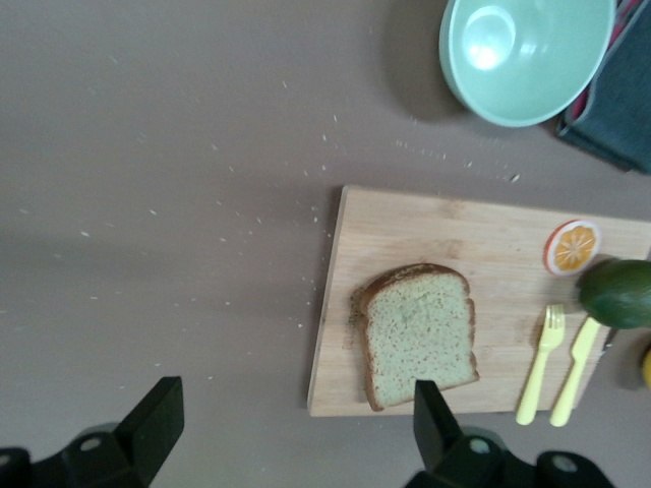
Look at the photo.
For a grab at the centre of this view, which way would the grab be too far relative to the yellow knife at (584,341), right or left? left
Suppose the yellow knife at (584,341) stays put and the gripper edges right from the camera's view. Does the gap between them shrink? yes
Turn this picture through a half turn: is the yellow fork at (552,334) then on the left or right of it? left
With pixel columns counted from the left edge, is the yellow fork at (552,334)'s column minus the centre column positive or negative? positive
